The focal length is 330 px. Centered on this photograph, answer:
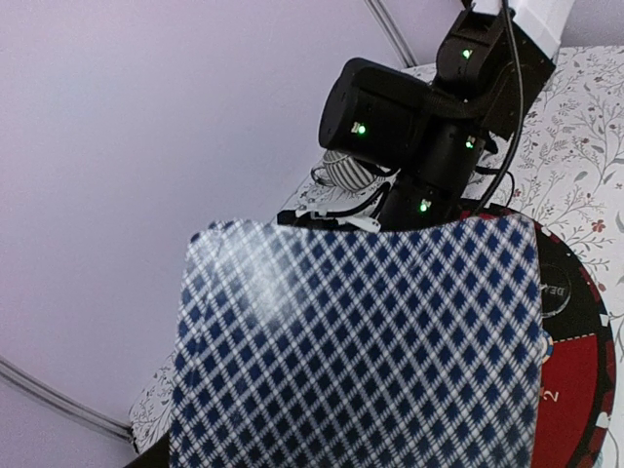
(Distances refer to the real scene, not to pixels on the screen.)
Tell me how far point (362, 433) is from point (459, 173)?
0.701 feet

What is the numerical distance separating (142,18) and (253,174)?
15.18 inches

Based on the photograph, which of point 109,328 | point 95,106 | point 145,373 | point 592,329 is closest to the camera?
point 592,329

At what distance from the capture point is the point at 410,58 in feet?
2.82

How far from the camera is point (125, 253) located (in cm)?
53.5

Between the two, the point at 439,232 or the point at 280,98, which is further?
the point at 280,98

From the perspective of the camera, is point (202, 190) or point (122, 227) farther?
point (202, 190)

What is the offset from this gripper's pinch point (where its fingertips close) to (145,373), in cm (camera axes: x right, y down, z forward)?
(-33.5, 24.3, 48.8)

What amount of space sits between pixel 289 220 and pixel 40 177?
455 millimetres

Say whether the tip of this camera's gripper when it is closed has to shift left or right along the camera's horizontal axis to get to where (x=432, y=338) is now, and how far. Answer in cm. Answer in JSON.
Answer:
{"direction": "right", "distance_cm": 2.0}

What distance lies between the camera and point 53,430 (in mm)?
392

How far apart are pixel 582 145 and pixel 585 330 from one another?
269mm

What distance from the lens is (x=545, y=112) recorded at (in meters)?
0.42

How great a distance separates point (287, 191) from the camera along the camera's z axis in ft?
2.36

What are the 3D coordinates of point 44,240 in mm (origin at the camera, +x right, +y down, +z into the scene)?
(-449, 18, 441)

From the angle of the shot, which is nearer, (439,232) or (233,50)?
(439,232)

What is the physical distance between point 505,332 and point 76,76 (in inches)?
25.13

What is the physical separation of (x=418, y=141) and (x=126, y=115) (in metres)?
0.51

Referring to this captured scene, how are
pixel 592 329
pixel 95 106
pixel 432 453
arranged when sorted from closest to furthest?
1. pixel 432 453
2. pixel 592 329
3. pixel 95 106

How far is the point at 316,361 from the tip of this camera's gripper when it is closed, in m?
0.05

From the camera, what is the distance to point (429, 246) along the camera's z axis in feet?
0.19

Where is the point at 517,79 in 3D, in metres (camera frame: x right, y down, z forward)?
(0.133, -0.096, 0.169)

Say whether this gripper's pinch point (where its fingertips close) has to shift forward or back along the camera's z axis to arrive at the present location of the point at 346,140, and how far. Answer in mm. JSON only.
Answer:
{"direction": "forward", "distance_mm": 112}

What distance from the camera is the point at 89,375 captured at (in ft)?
1.66

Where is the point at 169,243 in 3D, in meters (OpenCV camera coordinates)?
(-0.260, 0.025, 0.582)

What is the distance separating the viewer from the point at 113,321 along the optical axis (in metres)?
0.53

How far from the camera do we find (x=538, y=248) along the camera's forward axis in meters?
0.31
